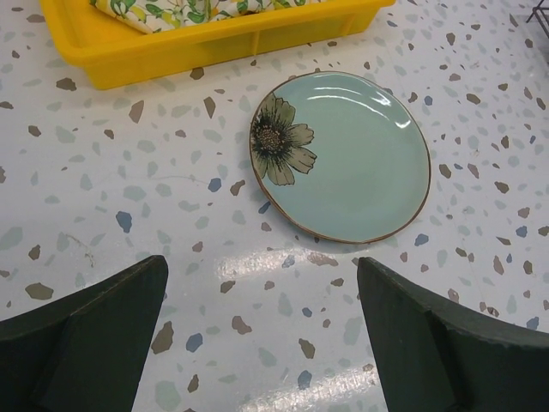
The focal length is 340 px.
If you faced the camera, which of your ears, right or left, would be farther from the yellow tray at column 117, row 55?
Left
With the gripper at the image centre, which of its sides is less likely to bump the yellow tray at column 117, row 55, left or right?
Right
